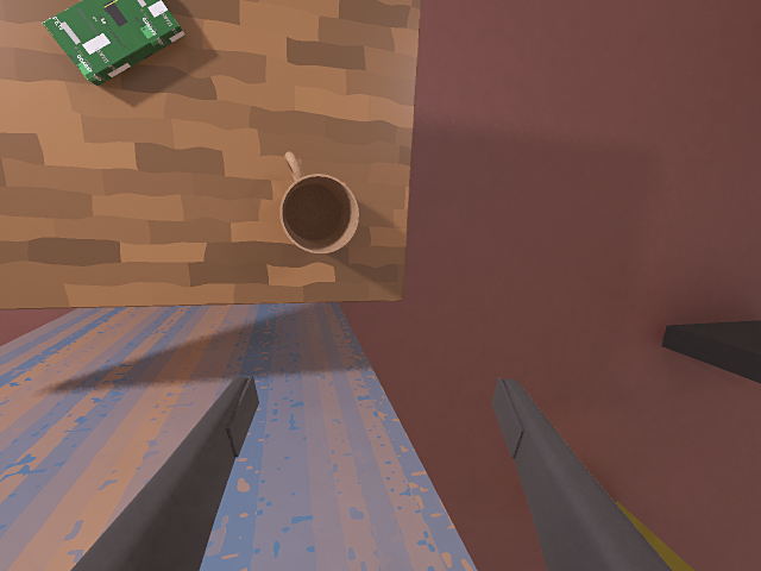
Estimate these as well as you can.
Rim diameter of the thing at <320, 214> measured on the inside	0.076 m
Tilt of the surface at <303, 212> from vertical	90 degrees
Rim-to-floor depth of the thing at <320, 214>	0.102 m
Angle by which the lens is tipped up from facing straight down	20 degrees
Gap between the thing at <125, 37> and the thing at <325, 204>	0.164 m
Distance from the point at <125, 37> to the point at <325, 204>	0.258 m
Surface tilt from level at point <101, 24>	0 degrees
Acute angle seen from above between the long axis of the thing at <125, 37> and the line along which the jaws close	33 degrees
